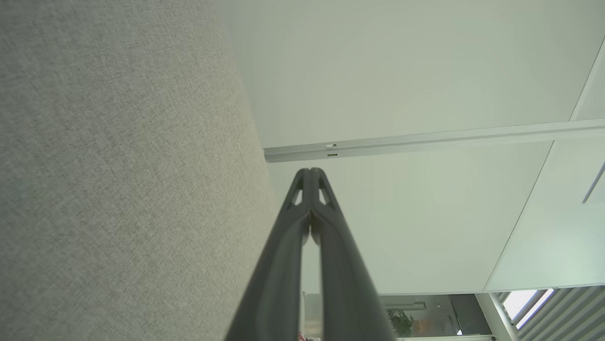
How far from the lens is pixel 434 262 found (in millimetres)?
1062

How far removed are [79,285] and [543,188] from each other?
1186 millimetres

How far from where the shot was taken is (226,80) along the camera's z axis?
0.987ft

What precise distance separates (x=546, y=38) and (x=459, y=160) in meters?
0.389

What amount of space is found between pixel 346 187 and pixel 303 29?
21.61 inches

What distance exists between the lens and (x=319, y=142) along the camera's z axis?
0.772 metres

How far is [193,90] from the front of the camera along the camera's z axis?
0.737 ft

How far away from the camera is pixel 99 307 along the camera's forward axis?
0.410 ft

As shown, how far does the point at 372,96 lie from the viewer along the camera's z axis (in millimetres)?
673

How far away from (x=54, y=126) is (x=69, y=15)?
6.3 cm

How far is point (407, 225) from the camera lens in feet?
3.131

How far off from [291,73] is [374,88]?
0.787 feet

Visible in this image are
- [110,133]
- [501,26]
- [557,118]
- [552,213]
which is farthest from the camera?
[552,213]

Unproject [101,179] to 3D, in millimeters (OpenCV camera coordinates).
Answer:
(-119, 10, 131)

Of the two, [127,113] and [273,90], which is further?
[273,90]

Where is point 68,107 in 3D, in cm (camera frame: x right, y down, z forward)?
(-12.4, -2.9, 11.5)

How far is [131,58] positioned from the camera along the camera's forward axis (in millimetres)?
156

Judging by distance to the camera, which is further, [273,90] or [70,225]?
[273,90]

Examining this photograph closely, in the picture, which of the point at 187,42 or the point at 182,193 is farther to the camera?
the point at 187,42

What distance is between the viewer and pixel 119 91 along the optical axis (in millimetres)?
145

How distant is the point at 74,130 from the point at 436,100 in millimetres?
768

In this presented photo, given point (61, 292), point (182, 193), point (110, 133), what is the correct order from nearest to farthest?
point (61, 292), point (110, 133), point (182, 193)

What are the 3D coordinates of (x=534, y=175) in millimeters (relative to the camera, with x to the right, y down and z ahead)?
(800, 42, 766)
